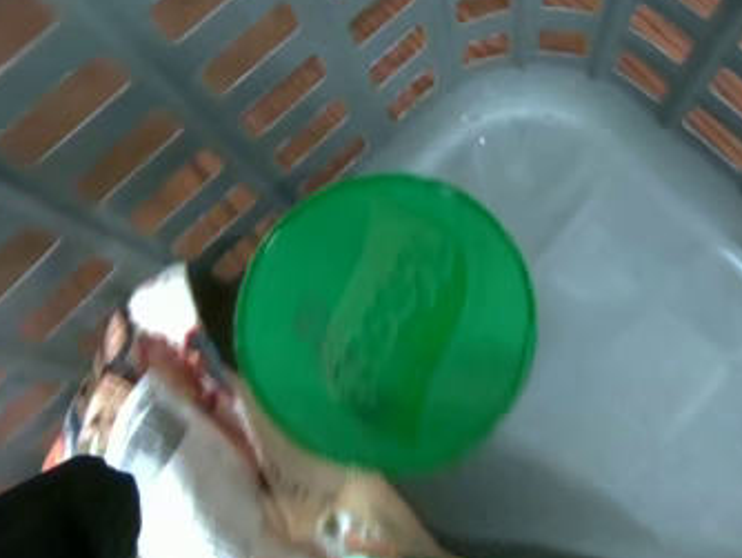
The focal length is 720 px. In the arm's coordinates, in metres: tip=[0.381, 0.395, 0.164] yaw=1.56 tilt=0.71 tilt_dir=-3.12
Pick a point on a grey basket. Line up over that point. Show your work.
Grey basket: pixel (189, 130)
Where the gripper would land: (480, 463)
Gap right in the picture ≈ -0.066 m
Gap up in the picture ≈ 0.076 m
Picture right, in the arm's axes = (cos(yaw), sin(yaw)) = (cos(1.56), sin(1.56)) = (0.011, 1.000)
Picture up, in the arm's axes = (-sin(yaw), cos(yaw)) = (-1.000, 0.011)
Move = gap right * picture right + gap up * picture up = -0.066 * (0.011, 1.000) + 0.076 * (-1.000, 0.011) = (-0.077, -0.065) m
New position = tip + move = (0.381, 0.395) + (-0.077, -0.065) = (0.304, 0.330) m
Distance to move = sqrt((-0.077)^2 + (-0.065)^2) = 0.101 m
Lined up before moving (within 0.02 m)? 0.101 >= 0.02, so no
